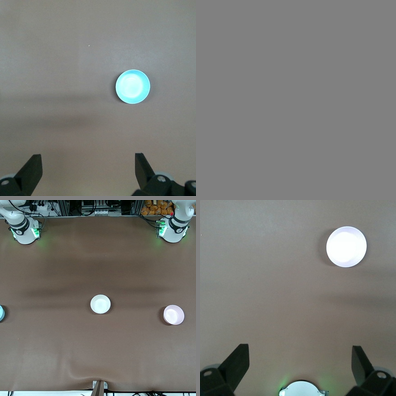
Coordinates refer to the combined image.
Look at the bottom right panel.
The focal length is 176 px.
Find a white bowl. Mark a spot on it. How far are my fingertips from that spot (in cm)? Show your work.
Where the fingertips would meet: at (300, 355), depth: about 16.4 cm
White bowl: at (346, 247), depth: about 56.2 cm
Ahead = object depth - fingertip depth = 56.2 - 16.4 = 39.8 cm
Right of the fingertips: about 12.3 cm
Down from the fingertips: about -19.8 cm
Total distance = sqrt(ahead^2 + right^2 + down^2) = sqrt(39.8^2 + 12.3^2 + (-19.8)^2) = 46.1 cm
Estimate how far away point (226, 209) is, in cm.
55.2
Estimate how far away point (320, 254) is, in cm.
57.6
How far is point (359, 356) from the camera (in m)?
0.130
